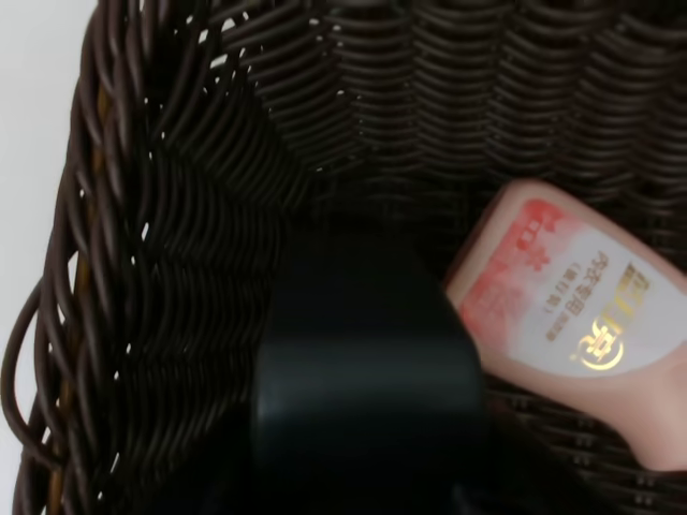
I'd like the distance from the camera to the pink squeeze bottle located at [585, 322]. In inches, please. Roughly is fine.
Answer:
The camera is 7 in from the pink squeeze bottle located at [585, 322].
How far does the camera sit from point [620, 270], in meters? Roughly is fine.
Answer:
0.18 m or so.
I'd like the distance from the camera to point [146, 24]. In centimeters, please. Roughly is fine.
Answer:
It's about 13 cm away.
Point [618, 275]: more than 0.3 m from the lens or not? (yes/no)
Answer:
no
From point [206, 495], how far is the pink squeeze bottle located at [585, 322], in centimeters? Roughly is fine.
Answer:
roughly 13 cm
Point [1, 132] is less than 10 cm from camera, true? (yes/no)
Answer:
no
